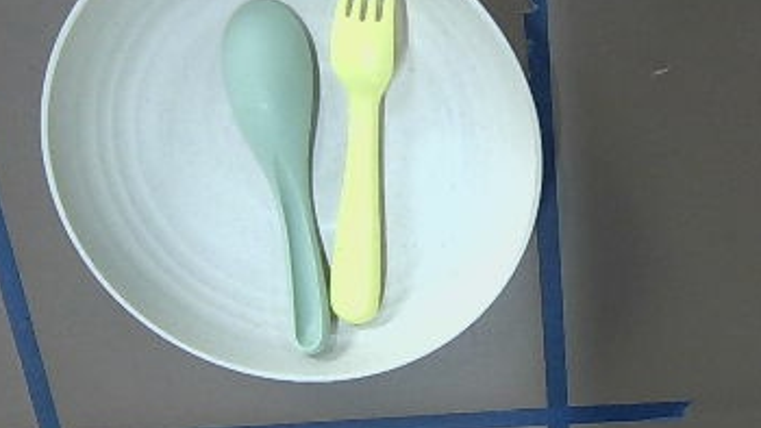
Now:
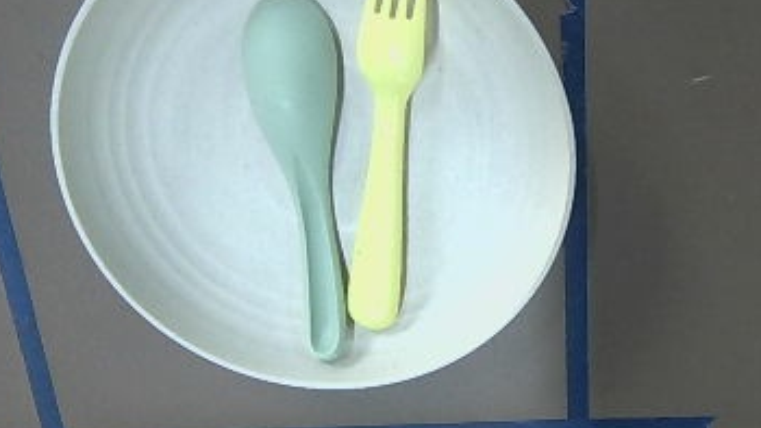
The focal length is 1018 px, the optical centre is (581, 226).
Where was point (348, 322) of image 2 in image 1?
[332, 317]
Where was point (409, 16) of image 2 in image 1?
[378, 18]
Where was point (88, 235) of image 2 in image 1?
[78, 238]
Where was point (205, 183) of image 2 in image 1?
[190, 186]
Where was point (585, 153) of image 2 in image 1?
[554, 146]
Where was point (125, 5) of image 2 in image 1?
[108, 16]
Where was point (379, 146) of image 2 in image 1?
[354, 145]
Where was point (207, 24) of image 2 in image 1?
[187, 33]
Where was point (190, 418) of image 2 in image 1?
[182, 416]
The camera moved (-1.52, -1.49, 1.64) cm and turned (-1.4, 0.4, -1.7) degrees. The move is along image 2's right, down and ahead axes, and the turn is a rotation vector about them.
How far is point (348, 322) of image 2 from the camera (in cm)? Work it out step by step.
Same point in image 1: (332, 317)
Lens distortion: small
With the camera's turn undone = (332, 317) rotated by (1.4, -0.4, 1.7) degrees = (323, 285)
Disparity in y = 285 - 322 = -37 px
Pixels from centre = 285 - 226 = 59 px
Depth = (focal length × move down - pixels from centre × move ahead) / disparity = (1018 × (-1.49) - 59 × 1.64) / (-37) = (-1516.82 - 96.76) / (-37) = -1613.58 / (-37) = 43.6 cm
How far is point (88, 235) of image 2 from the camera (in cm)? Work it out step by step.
Same point in image 1: (78, 238)
Lens distortion: small
With the camera's turn undone = (78, 238) rotated by (1.4, -0.4, 1.7) degrees = (69, 198)
Disparity in y = 198 - 235 = -37 px
Pixels from centre = 198 - 226 = -28 px
Depth = (focal length × move down - pixels from centre × move ahead) / disparity = (1018 × (-1.49) - (-28) × 1.64) / (-37) = (-1516.82 - (-45.92)) / (-37) = -1470.9 / (-37) = 39.8 cm
